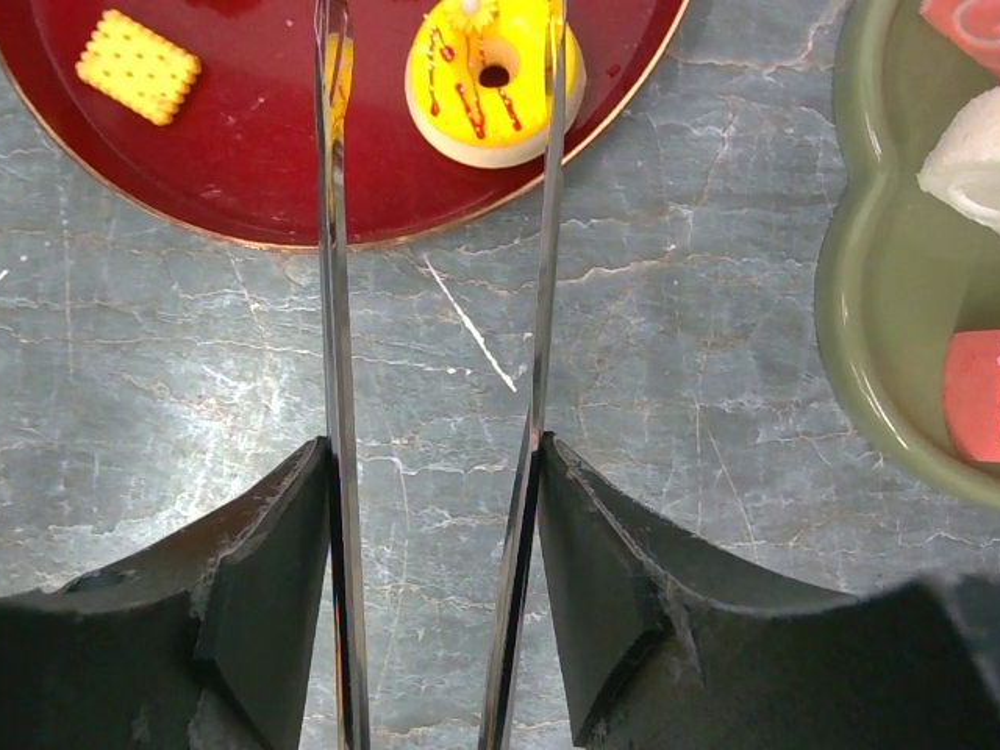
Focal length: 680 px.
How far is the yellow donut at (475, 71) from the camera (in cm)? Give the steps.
Physical size ≈ 5.2 cm
Edges: (405, 84), (544, 84)
Size in the image = 544 - 405 = 139 px
Depth = focal length · physical size / size in the image = 680 · 5.2 / 139 = 25.4 cm
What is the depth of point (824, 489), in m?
0.273
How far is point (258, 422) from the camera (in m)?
0.290
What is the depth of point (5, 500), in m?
0.299
